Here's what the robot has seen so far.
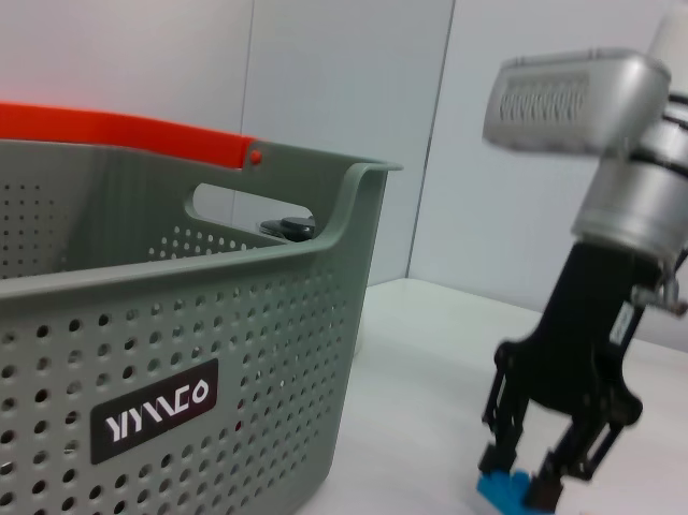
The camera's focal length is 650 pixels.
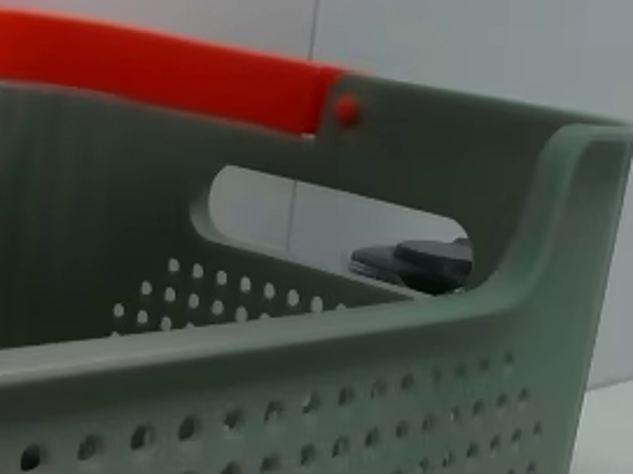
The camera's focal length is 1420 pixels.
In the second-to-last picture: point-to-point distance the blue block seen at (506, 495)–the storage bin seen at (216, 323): 21 cm
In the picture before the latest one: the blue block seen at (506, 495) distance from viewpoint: 37 cm
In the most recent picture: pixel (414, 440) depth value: 29 cm
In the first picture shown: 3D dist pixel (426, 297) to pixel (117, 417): 67 cm
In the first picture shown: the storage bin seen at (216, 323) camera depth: 26 cm
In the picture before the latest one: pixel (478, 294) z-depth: 91 cm
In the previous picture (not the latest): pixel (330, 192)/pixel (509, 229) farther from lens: pixel (509, 229)
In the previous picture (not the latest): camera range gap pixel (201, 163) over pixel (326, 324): 13 cm
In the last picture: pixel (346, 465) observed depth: 27 cm
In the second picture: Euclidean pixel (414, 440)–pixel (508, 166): 13 cm
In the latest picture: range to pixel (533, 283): 30 cm
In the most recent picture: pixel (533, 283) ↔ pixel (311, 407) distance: 6 cm
